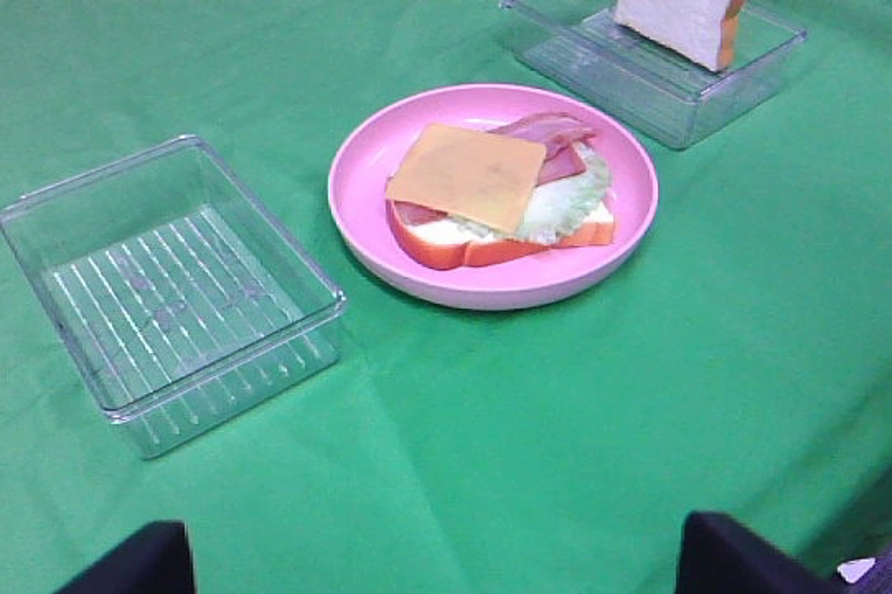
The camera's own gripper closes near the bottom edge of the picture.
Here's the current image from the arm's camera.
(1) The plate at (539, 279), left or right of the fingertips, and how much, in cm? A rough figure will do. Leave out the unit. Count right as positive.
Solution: 7
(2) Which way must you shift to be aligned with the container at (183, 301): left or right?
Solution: left
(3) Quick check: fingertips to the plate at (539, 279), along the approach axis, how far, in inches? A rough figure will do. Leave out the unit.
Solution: 15
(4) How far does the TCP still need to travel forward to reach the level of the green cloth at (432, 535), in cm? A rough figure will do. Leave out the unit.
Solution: 24
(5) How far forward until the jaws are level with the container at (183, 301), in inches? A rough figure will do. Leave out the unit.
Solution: 15
